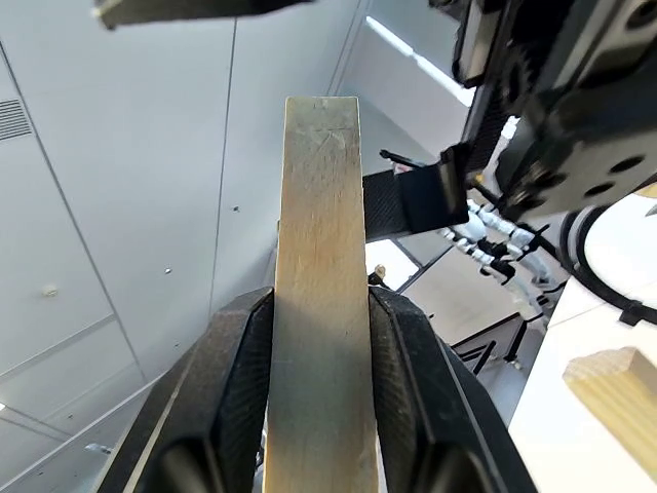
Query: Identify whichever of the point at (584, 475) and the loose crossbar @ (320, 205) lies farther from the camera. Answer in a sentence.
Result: The point at (584, 475) is the farther one.
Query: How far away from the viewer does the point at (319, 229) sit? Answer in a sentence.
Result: The point at (319, 229) sits about 10.0 centimetres away.
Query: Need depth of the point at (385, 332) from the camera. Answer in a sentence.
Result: The point at (385, 332) sits about 7.6 centimetres away.
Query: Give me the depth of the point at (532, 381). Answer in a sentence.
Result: The point at (532, 381) sits about 61.1 centimetres away.
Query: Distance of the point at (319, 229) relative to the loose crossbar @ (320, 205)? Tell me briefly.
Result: Around 0.9 centimetres.
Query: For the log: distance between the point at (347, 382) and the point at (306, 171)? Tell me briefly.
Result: Just about 7.1 centimetres.
